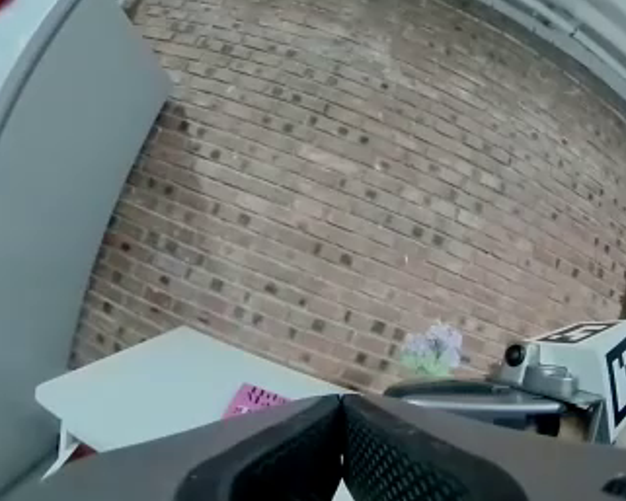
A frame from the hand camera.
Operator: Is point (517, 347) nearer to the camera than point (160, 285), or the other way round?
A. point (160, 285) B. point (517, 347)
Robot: B. point (517, 347)
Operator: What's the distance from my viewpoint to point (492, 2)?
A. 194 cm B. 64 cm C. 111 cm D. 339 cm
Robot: C. 111 cm
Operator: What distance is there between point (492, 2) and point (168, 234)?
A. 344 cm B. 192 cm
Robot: B. 192 cm
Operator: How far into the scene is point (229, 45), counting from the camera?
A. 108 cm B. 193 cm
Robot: A. 108 cm
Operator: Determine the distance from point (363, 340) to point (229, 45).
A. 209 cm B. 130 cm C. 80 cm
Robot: B. 130 cm
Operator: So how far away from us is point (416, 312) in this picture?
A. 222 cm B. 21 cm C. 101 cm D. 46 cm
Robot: C. 101 cm
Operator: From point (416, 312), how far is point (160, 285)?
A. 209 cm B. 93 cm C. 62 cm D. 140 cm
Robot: B. 93 cm
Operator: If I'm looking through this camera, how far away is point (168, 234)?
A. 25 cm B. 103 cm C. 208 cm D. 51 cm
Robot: B. 103 cm
